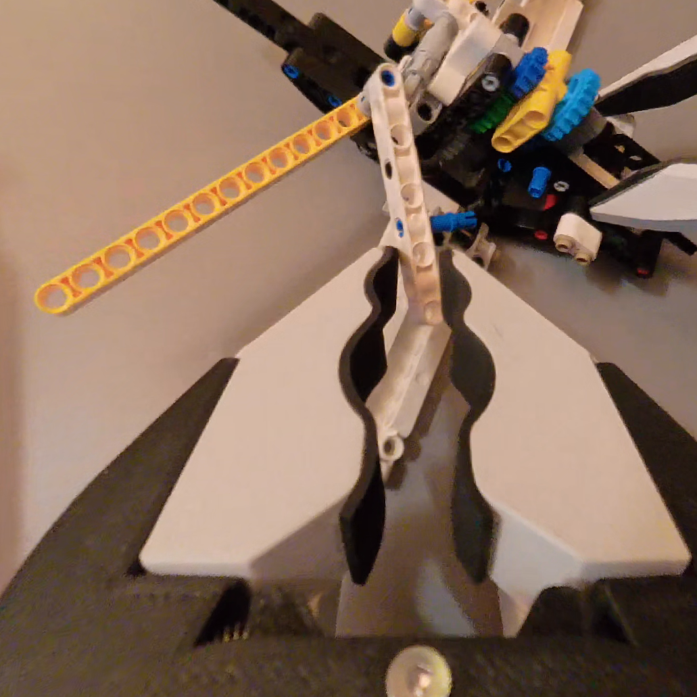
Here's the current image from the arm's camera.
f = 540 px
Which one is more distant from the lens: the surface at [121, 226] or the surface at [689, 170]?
It's the surface at [121, 226].

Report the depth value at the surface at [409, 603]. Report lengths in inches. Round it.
The camera is 6 inches from the surface at [409, 603].

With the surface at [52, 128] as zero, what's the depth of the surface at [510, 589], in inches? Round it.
Roughly -5 inches.

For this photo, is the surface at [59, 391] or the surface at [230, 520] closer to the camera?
The surface at [230, 520] is in front.

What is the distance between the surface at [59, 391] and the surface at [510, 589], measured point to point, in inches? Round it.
Just about 6 inches.

